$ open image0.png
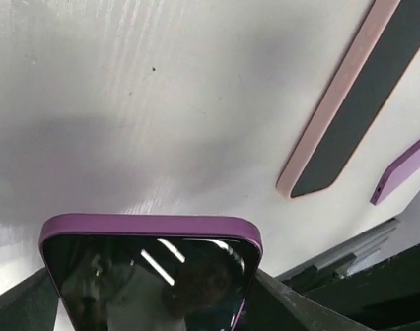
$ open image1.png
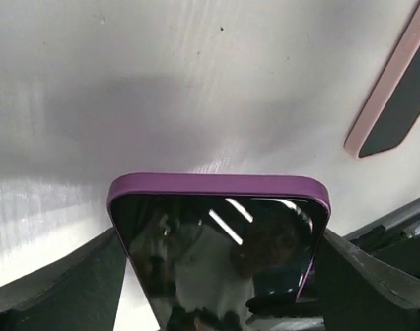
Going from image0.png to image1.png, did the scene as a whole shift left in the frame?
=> no
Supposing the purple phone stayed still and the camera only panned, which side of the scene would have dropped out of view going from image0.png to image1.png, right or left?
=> right
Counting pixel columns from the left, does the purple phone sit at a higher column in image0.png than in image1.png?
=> no
